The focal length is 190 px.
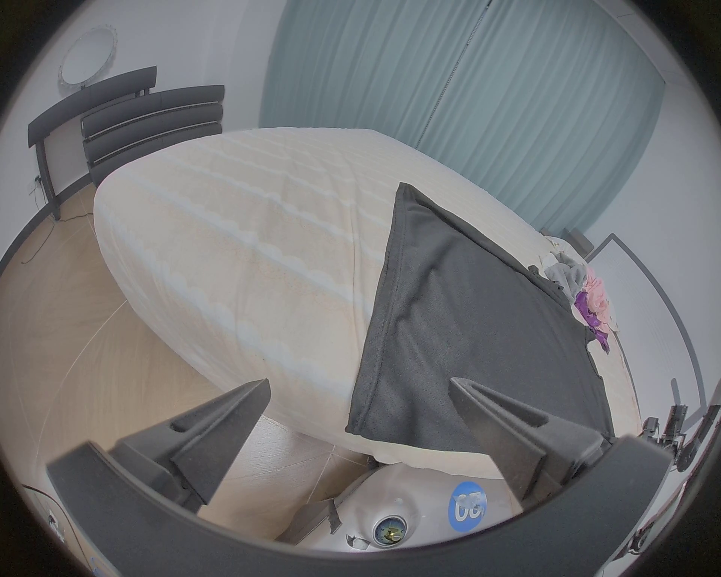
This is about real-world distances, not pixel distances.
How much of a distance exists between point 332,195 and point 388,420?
293 mm

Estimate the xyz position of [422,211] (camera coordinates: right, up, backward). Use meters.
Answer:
(0.121, 0.145, -0.346)

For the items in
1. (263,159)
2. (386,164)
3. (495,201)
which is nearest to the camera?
(263,159)

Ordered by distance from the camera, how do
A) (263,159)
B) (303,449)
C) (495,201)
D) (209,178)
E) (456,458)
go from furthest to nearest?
(495,201)
(303,449)
(263,159)
(209,178)
(456,458)

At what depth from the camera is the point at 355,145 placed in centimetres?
57.7

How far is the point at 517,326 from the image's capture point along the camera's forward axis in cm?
23.2

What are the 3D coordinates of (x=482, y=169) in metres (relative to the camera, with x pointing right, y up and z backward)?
(0.976, 0.932, -1.233)

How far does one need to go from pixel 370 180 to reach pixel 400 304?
311mm

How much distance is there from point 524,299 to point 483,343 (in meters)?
0.207

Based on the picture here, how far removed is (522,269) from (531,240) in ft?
1.917

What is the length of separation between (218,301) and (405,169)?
62.6 cm

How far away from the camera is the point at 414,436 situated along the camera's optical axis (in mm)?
121

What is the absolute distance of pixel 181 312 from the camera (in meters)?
0.142

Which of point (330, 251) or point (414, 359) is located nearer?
point (414, 359)

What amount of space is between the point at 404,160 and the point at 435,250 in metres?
0.590

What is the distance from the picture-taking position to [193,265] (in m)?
0.144

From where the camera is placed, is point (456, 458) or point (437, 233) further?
point (437, 233)

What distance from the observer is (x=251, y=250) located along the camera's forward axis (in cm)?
17.0

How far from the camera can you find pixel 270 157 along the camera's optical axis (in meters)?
0.313

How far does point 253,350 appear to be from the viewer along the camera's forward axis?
13.5 cm

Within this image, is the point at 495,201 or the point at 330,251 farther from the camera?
the point at 495,201

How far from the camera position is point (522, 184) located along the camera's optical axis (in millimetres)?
1161

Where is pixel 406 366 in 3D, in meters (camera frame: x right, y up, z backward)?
(0.038, -0.062, -0.146)
